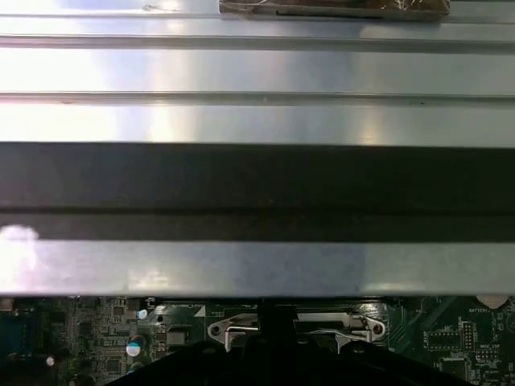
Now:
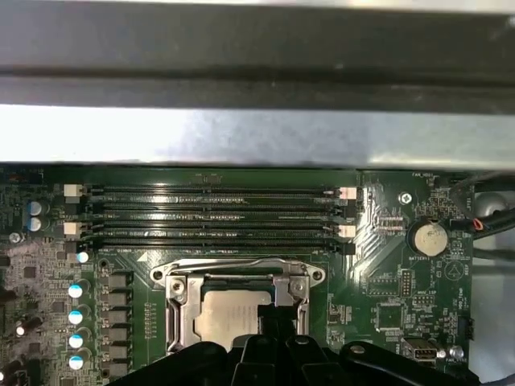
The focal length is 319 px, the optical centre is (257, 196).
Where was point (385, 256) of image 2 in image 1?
[444, 310]
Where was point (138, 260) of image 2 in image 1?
[196, 315]
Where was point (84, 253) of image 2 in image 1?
[144, 310]
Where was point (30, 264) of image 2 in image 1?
[86, 319]
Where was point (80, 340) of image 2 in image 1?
out of view
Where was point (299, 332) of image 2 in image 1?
out of view
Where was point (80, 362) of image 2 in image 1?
out of view
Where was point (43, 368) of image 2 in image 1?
out of view
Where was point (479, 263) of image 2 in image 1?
out of view
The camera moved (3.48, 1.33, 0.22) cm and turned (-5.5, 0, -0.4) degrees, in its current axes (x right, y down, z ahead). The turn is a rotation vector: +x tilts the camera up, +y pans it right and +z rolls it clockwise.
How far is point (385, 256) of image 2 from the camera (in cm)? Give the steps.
Same point in image 1: (444, 310)
Lens distortion: small
Corrected for the turn = (444, 310) rotated by (5.5, 0, 0.4) degrees = (438, 278)
Shift in x = 438 − 385 = 53 px
Pixels from centre = 438 − 257 = 181 px
Depth = (focal length × move right − pixels from centre × move ahead) / shift = (319 × 3.48 − 181 × 0.22) / 53 = (1110.12 − 39.82) / 53 = 1070.3 / 53 = 20.2 cm
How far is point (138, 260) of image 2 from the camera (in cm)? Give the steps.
Same point in image 1: (196, 315)
Lens distortion: small
Corrected for the turn = (196, 315) rotated by (5.5, 0, 0.4) degrees = (197, 281)
Shift in x = 197 − 138 = 59 px
Pixels from centre = 197 − 257 = -60 px
Depth = (focal length × move right − pixels from centre × move ahead) / shift = (319 × 3.48 − (-60) × 0.22) / 59 = (1110.12 − (-13.2)) / 59 = 1123.32 / 59 = 19.0 cm
